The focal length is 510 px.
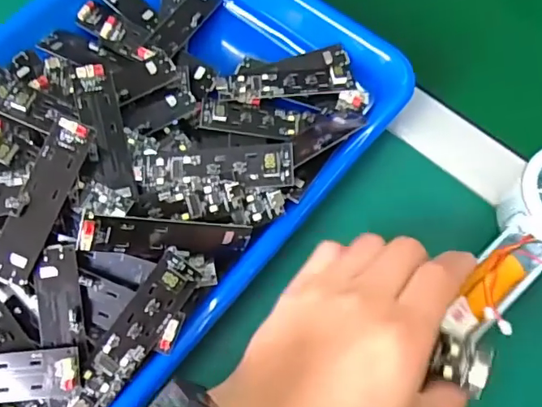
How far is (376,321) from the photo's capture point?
0.235 m

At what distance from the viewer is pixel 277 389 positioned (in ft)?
0.784

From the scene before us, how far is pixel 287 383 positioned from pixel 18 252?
0.152 m

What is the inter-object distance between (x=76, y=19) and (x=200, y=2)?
93 mm

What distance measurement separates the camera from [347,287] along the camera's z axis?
25.6 centimetres

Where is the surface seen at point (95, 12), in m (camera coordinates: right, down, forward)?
(-0.132, -0.144, 0.373)

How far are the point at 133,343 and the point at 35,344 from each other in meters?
0.052

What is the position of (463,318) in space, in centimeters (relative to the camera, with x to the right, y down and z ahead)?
(10.1, 6.0, 28.0)

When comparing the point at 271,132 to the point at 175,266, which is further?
the point at 271,132

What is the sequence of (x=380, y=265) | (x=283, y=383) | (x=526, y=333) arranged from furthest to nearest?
(x=526, y=333) → (x=380, y=265) → (x=283, y=383)

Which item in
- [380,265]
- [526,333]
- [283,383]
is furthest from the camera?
[526,333]

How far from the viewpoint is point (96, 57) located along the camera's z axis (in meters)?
0.350

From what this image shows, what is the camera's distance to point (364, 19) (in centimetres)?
114.5

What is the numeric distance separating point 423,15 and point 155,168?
941 millimetres

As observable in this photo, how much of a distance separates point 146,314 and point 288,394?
0.273 feet

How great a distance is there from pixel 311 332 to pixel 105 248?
4.37 inches

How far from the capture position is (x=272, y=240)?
0.296m

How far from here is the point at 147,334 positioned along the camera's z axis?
0.869 ft

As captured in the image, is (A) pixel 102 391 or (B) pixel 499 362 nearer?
(A) pixel 102 391

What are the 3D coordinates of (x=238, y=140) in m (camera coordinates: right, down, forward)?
(-0.021, -0.041, 0.327)

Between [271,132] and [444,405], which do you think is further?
[271,132]

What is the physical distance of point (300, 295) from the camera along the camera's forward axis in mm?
268

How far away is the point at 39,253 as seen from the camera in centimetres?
26.3
